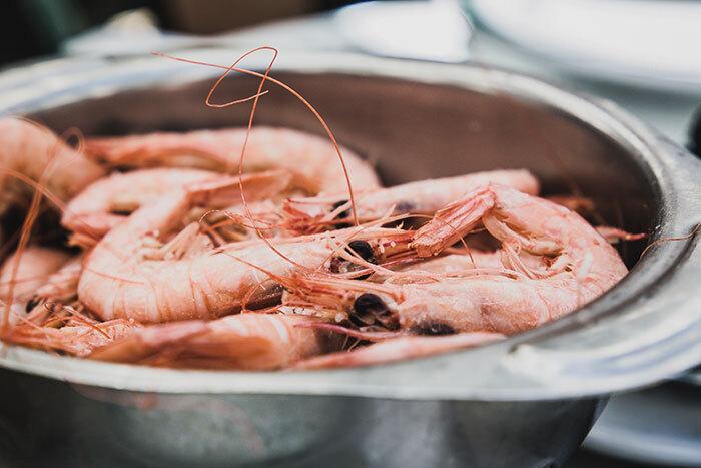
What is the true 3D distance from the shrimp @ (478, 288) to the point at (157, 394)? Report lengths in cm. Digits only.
10
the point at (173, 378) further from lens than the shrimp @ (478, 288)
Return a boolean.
False
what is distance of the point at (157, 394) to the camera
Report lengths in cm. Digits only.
22
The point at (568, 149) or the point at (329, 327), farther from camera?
point at (568, 149)
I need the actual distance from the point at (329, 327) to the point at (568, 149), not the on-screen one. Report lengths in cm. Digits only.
13
